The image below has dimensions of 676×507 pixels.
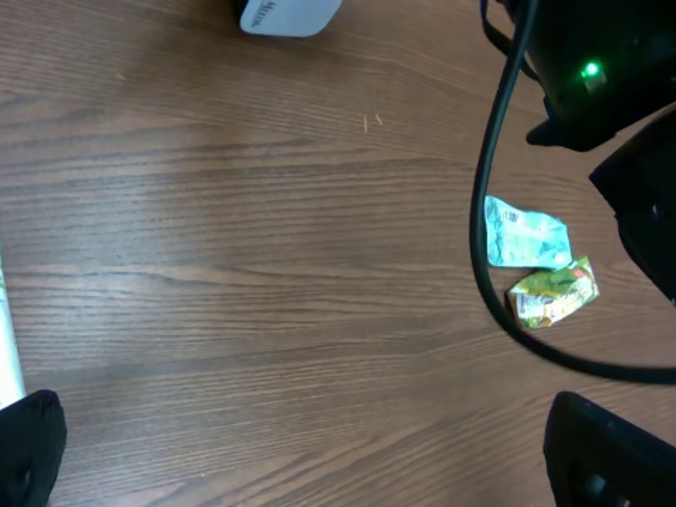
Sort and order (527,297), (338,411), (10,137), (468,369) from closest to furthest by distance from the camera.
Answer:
(10,137) < (338,411) < (468,369) < (527,297)

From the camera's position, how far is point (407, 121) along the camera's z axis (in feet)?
1.656

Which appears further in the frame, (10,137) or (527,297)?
(527,297)

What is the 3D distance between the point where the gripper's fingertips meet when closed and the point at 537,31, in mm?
175

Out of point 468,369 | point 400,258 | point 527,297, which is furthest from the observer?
point 527,297

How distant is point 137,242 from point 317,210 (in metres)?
0.165

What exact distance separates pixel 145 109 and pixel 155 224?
3.63 inches

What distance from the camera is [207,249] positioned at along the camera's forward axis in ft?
1.192

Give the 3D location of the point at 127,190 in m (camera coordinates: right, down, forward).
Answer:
(-0.159, -0.047, 0.333)

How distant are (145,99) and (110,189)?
79 mm

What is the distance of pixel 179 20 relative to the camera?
1.217ft

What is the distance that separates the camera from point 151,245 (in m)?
0.338

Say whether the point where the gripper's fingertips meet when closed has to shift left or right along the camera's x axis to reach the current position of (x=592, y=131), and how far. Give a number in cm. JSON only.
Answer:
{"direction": "right", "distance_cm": 10.9}

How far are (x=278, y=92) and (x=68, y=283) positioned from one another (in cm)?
24.4

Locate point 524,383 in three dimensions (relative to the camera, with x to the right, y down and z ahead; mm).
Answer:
(220, 155, 563)

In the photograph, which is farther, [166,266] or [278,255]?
[278,255]

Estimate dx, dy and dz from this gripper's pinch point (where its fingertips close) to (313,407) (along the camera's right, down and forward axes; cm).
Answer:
(-1.3, 10.1, 30.6)

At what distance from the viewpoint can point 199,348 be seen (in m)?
0.351

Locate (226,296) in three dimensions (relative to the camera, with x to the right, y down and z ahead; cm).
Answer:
(-9.2, 3.5, 36.7)

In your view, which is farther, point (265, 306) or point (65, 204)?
point (265, 306)

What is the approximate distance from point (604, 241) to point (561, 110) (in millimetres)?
593

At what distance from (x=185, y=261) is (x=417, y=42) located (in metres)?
0.368

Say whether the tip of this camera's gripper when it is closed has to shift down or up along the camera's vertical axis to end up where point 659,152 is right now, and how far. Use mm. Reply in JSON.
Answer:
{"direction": "up", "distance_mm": 67}

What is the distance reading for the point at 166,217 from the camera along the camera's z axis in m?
0.347

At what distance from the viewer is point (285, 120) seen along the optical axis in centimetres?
41.8

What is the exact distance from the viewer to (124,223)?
32.9 centimetres

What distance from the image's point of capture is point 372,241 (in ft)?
1.508
